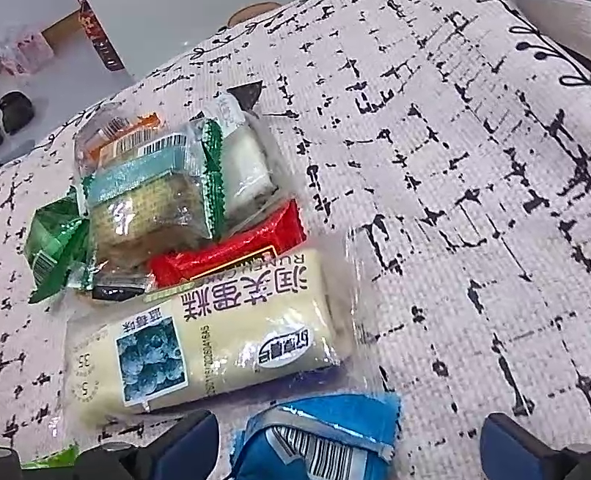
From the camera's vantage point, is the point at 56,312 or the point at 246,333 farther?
the point at 56,312

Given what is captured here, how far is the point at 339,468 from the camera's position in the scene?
14.3 cm

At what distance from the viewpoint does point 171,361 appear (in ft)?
0.62

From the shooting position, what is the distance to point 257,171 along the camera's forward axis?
23.5 cm

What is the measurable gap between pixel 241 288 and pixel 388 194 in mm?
77

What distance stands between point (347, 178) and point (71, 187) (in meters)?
0.17

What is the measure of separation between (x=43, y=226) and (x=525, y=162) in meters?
0.24

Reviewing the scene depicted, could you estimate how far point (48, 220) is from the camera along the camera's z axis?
0.922 feet

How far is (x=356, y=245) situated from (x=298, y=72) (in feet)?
0.50

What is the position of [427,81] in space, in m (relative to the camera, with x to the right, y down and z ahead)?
(0.062, -0.077, 0.249)

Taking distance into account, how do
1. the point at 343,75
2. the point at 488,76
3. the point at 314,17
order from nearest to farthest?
the point at 488,76 → the point at 343,75 → the point at 314,17

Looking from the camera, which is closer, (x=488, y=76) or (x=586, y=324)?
(x=586, y=324)

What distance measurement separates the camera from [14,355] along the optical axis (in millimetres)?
269

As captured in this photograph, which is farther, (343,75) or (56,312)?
(343,75)

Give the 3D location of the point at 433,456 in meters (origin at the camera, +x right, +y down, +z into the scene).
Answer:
(0.041, 0.065, 0.151)

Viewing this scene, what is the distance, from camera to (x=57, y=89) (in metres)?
1.85

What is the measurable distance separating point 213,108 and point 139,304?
0.10 metres

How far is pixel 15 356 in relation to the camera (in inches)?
10.56

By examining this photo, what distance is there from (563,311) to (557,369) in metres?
0.02

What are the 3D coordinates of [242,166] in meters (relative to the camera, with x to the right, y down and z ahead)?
(-0.023, -0.032, 0.237)

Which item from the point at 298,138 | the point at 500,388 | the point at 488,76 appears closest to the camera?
the point at 500,388

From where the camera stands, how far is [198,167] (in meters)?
0.23

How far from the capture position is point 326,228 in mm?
220
